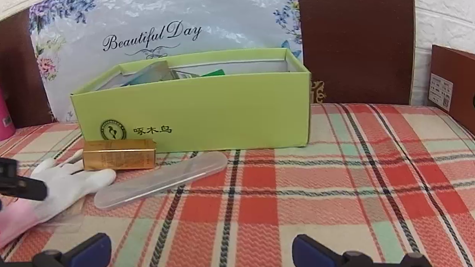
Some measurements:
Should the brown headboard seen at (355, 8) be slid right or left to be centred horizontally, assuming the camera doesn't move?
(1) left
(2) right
(1)
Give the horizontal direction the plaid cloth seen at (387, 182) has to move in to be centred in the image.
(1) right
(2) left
(2)
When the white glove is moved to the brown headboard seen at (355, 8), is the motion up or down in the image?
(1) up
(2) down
(1)
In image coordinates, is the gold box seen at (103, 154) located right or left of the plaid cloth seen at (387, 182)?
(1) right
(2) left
(2)
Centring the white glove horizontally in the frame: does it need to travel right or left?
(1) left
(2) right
(2)
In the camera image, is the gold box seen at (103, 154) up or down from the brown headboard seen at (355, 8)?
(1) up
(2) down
(2)
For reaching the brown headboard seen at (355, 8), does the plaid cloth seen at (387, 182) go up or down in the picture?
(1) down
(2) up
(2)
